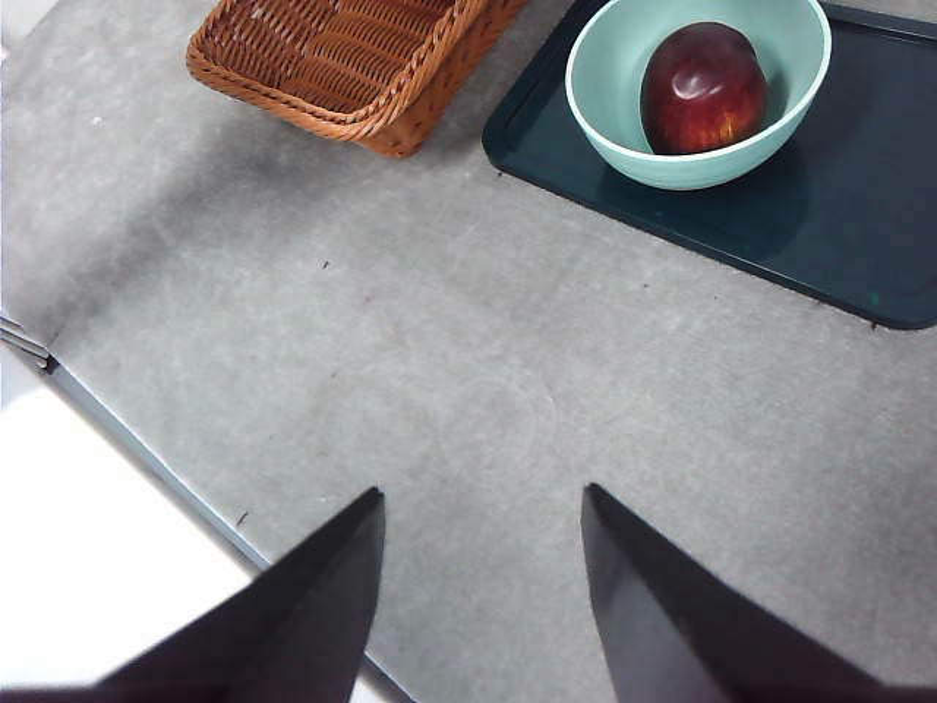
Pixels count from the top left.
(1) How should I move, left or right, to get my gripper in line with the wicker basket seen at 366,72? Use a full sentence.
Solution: From the hand's current position, the wicker basket seen at 366,72 is to the left.
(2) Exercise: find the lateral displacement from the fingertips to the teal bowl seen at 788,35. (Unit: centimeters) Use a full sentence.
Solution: The lateral move that lines the hand up with the teal bowl seen at 788,35 is 14.8 cm right.
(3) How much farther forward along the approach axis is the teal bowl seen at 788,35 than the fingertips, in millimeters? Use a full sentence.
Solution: Moving straight along its axis, the tool tip reaches the level of the teal bowl seen at 788,35 after 248 mm.
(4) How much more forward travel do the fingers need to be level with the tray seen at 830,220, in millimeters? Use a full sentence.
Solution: Moving straight along its axis, the tool tip reaches the level of the tray seen at 830,220 after 216 mm.
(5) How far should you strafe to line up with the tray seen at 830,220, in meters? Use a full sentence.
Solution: Laterally, the tray seen at 830,220 lies away from the gripper tips by 0.168 m right.
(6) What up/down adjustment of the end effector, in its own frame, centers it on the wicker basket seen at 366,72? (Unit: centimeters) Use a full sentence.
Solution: The up/down move of the end effector in its own frame that lines it up with the wicker basket seen at 366,72 is 8.5 cm up.
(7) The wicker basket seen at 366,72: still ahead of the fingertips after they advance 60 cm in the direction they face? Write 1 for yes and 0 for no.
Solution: 0
